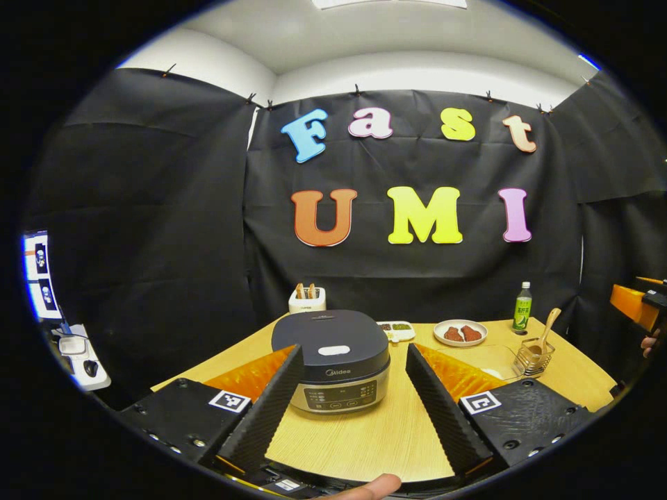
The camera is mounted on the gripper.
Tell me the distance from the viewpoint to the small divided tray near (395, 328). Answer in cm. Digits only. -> 73.6
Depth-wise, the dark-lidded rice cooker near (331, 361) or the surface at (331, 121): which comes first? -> dark-lidded rice cooker near (331, 361)
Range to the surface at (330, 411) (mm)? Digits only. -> 298
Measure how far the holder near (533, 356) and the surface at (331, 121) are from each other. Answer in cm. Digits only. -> 135.5
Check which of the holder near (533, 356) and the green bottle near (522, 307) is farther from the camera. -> green bottle
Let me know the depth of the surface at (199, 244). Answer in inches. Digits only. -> 34.7
